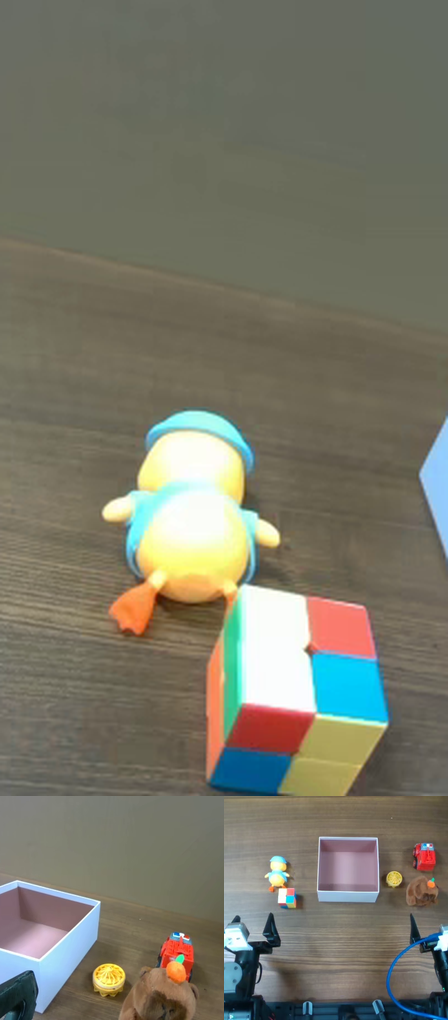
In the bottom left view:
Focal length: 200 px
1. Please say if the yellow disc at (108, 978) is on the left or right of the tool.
left
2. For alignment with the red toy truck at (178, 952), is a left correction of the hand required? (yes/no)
no
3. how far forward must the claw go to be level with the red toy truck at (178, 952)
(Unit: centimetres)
19.9 cm
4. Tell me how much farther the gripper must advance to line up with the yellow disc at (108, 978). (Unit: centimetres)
16.6 cm
